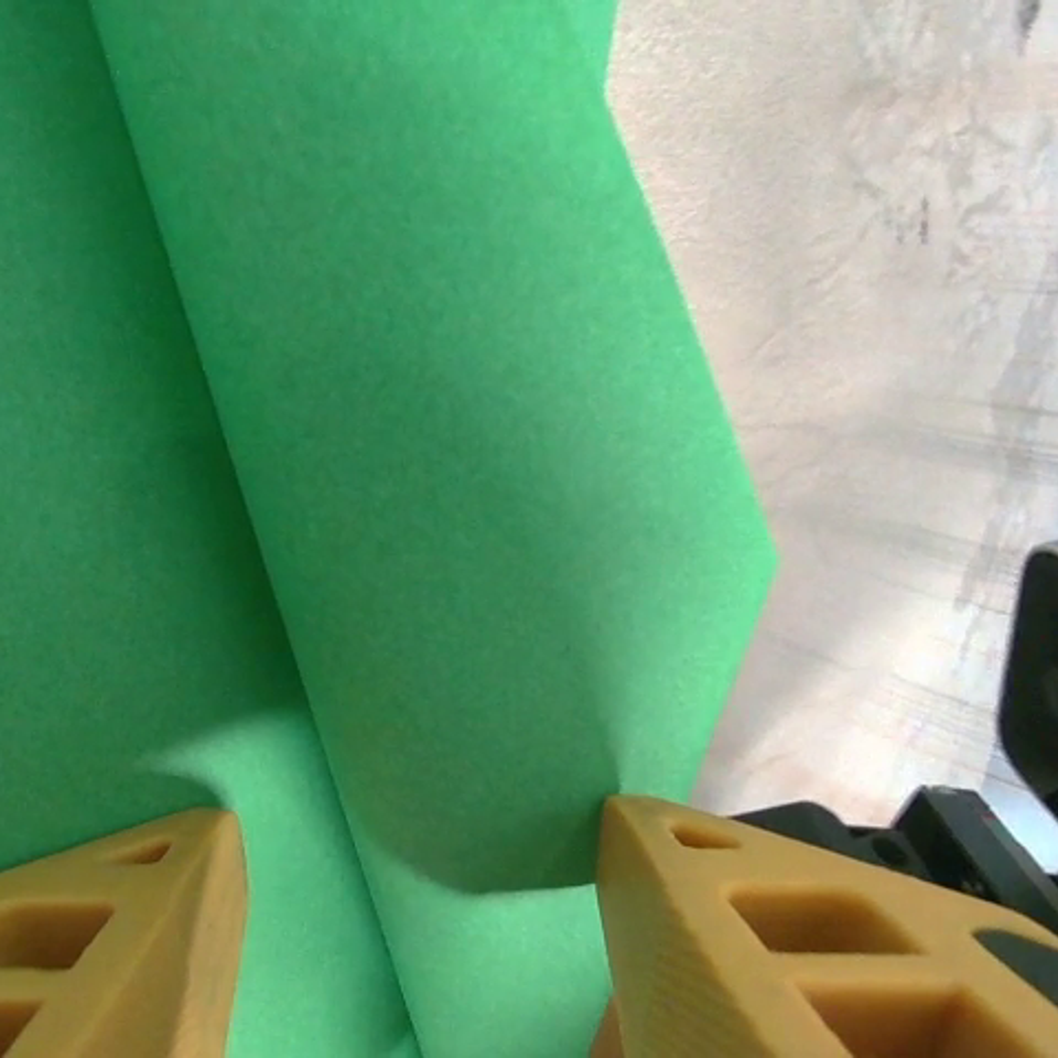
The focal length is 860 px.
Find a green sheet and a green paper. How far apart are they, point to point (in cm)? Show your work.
Green sheet: at (1, 640), depth ≈ 7.1 cm
Green paper: at (499, 494), depth ≈ 8.1 cm
Gap in the image plane ≈ 4.4 cm
Depth gap = 8.1 - 7.1 = 1.0 cm
Straight-line distance = √(gap in the image plane² + depth gap²) = √(4.4² + 1.0²) = 4.5 cm
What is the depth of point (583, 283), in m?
0.078
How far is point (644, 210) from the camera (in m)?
0.079
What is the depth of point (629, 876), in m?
0.081
